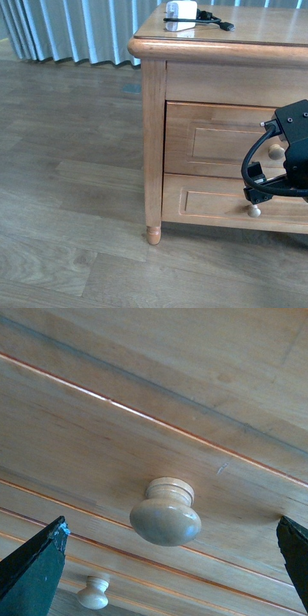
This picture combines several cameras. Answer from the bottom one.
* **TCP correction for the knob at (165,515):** 2 mm to the left / 15 mm up
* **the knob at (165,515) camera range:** 82 mm
